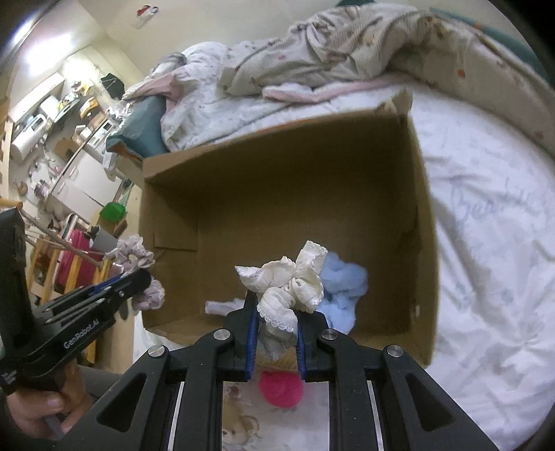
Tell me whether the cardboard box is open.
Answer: Yes, the box is open.
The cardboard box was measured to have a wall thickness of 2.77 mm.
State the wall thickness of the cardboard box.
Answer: 2.77 mm
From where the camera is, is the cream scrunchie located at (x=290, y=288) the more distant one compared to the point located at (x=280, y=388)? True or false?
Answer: False
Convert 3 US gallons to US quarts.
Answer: 3 US gallons is equal to 12 US quarts.
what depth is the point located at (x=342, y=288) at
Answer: Relative to the camera, the point located at (x=342, y=288) sits at a depth of 17.7 cm.
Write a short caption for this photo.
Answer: Gripper holding pale fabric over an open box
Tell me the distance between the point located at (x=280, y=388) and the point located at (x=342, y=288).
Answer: A straight line from the point located at (x=280, y=388) to the point located at (x=342, y=288) would be 12.0 cm long.
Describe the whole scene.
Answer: An open brown cardboard box sits on rumpled white bedding, with light blue fabric inside it. A black gripper in the foreground holds a bunched piece of pale fabric, and another black gripper reaches in from the left. A cluttered room is visible in the background at the upper left.
